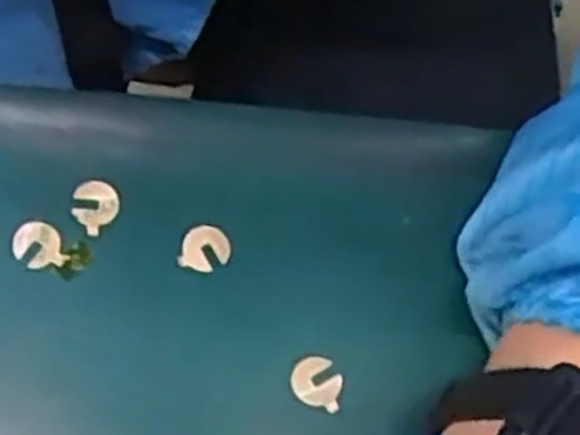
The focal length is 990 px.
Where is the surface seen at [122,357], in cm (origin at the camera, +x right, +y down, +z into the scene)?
(-6.2, 5.2, 35.9)

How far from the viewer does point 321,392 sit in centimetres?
36.0

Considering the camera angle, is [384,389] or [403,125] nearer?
[384,389]

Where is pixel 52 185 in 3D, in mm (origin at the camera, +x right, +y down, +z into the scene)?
(-91, -12, 375)

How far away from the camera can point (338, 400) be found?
36.0cm

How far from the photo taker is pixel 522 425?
286 mm

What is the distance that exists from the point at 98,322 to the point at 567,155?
17.6 cm

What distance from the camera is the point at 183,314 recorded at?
1.202 ft

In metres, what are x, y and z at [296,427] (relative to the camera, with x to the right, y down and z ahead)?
(0.002, 0.076, 0.357)

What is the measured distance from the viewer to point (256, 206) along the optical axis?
0.38 m

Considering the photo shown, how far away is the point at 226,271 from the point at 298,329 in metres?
0.03

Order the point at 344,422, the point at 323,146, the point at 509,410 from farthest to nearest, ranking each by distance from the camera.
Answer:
the point at 323,146 > the point at 344,422 > the point at 509,410

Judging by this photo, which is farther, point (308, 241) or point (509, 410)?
point (308, 241)

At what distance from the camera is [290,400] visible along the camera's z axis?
360 mm

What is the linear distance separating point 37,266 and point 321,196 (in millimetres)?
112

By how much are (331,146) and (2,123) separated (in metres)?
0.13

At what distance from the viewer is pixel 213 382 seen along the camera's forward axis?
0.36 meters

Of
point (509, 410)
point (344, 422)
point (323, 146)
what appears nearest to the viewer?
point (509, 410)

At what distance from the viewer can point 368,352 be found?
366mm

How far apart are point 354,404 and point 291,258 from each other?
0.195 feet

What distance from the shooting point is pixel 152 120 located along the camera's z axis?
1.275 ft

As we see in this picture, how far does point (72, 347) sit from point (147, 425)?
0.131 ft

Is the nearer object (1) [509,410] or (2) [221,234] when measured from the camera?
(1) [509,410]
